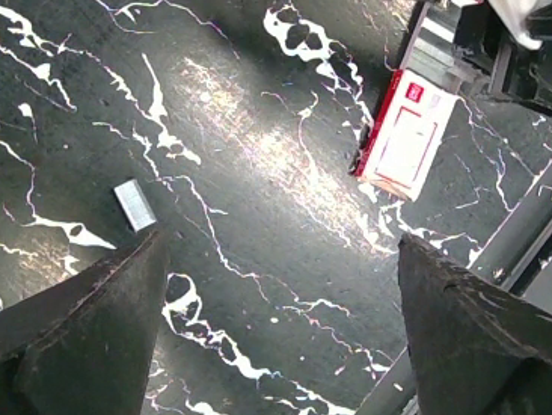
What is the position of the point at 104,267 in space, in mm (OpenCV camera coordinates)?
(-34, 12, 117)

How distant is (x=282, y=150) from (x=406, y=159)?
7.3 cm

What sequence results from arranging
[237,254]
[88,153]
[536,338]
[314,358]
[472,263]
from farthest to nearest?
[472,263], [314,358], [237,254], [88,153], [536,338]

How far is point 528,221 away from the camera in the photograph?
1.286 ft

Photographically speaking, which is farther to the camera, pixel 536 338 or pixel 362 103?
pixel 362 103

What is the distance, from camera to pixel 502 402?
81 mm

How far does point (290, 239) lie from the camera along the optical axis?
13.41 inches

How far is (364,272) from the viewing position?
1.170ft

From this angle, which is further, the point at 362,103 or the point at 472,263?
the point at 472,263

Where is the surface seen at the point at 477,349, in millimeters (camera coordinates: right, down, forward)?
(31, 22, 91)

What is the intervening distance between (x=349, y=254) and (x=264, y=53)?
5.01 inches

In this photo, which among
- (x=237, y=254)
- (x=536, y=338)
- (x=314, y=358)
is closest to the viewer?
(x=536, y=338)

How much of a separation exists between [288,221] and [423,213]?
0.285 ft

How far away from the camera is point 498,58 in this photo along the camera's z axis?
21.6 centimetres

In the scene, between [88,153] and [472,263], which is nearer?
[88,153]

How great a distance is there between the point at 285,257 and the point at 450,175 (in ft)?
0.380

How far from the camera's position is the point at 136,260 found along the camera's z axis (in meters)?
0.124

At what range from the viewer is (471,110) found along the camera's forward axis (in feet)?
1.188

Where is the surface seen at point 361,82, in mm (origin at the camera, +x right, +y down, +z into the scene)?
(50, -73, 339)

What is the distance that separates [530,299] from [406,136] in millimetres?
149

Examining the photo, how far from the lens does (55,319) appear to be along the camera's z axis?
9.1 centimetres

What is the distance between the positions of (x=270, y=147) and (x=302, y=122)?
0.91 inches

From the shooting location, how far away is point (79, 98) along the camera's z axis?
0.298 metres
